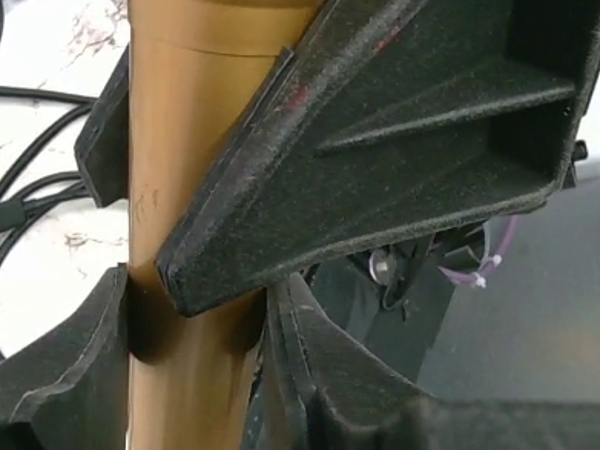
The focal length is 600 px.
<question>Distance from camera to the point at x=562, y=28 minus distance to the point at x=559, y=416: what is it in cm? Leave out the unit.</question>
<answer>7.1</answer>
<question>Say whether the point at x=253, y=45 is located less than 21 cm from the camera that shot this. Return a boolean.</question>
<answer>True</answer>
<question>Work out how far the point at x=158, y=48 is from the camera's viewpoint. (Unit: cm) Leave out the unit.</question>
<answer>9.3</answer>
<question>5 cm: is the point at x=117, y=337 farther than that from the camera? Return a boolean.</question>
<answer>True</answer>
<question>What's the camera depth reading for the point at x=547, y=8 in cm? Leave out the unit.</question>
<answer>10.7</answer>
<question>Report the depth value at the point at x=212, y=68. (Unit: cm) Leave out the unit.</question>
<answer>9.2</answer>
